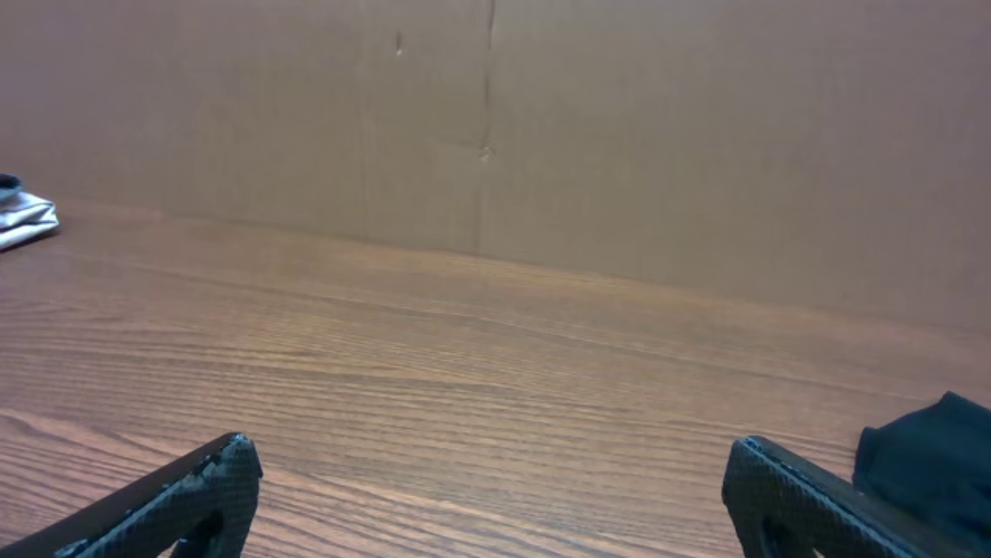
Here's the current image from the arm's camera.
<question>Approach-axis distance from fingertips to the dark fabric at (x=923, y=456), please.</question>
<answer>18.0 cm.</answer>
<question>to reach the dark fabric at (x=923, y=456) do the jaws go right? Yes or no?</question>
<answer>Yes.</answer>
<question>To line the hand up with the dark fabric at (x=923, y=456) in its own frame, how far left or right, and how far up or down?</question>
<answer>28.4 cm to the right; 17.3 cm down.</answer>
